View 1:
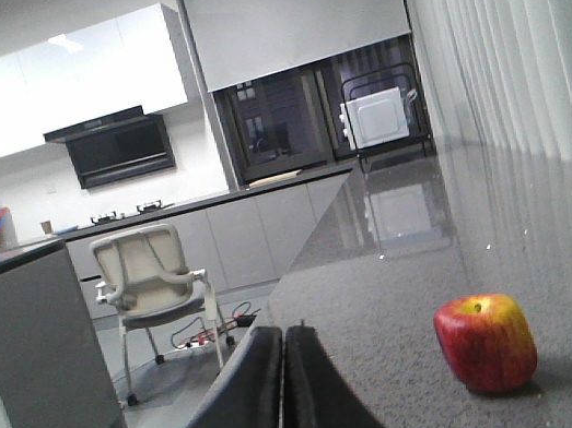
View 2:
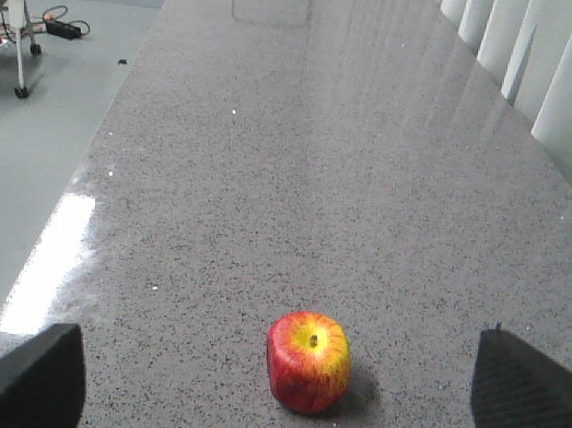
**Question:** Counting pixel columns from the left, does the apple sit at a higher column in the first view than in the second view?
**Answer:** Yes

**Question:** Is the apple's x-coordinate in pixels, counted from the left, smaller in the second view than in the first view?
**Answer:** Yes

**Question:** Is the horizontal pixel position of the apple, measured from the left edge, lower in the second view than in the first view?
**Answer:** Yes

